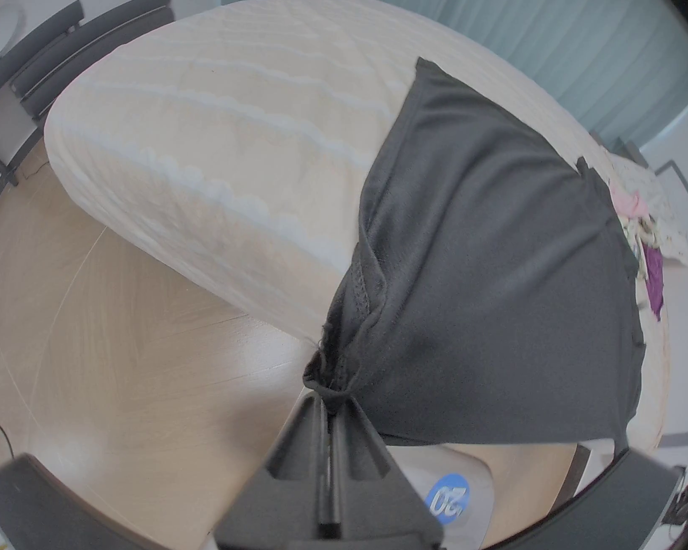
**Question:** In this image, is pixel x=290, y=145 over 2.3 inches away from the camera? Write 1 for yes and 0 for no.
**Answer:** 1

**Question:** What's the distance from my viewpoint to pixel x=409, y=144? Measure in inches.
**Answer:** 6.2 inches

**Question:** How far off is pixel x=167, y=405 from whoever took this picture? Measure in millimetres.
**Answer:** 373 millimetres

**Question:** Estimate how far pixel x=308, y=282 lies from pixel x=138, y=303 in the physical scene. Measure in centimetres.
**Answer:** 59.0 centimetres

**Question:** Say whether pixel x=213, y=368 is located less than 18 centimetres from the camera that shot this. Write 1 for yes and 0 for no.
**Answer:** 0

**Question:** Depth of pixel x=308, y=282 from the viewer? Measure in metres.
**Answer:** 0.147 metres

